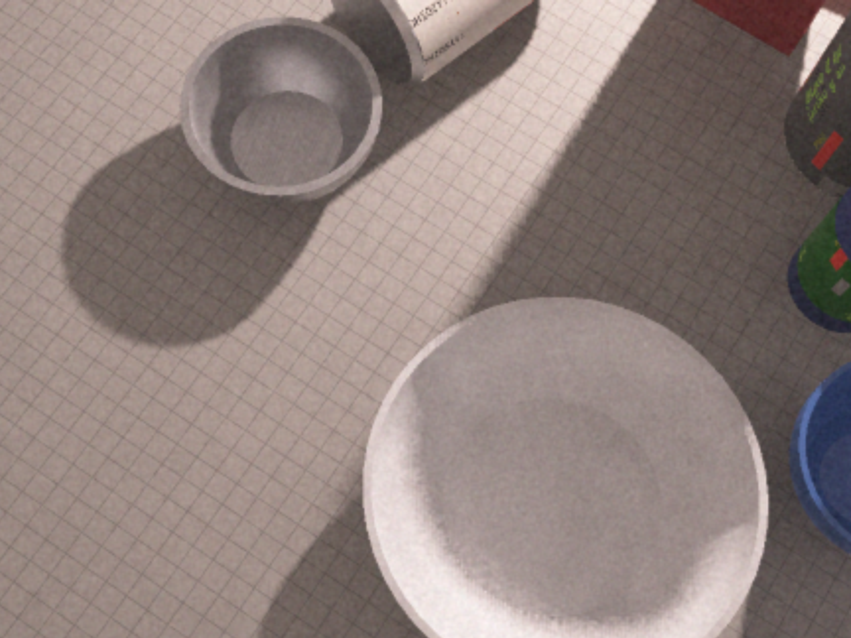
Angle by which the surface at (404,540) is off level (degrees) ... 50
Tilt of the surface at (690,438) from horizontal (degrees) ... 47
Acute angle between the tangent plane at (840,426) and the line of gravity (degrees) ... 48
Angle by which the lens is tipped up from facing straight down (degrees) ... 20
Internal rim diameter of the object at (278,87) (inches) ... 3
